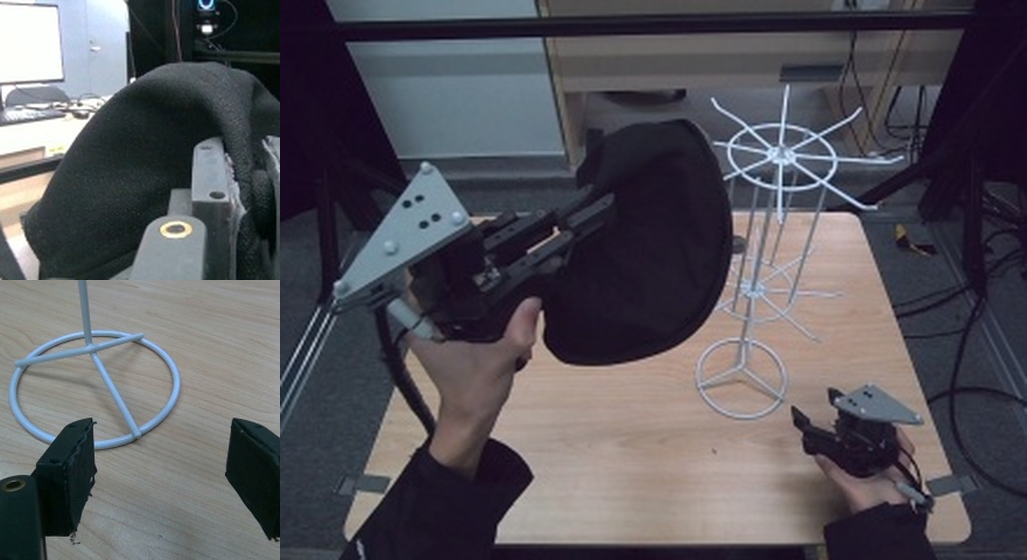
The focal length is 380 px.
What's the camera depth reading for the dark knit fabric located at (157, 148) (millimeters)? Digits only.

155

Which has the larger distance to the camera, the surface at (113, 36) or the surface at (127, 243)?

surface at (113, 36)

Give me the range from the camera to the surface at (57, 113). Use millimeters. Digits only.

1787

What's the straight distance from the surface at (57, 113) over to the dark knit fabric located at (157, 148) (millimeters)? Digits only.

1676

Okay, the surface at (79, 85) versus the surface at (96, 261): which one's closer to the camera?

surface at (96, 261)

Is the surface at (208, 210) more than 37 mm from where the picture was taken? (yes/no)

Yes.

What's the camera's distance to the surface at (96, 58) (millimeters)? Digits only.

4860

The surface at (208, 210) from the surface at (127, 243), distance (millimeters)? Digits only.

79

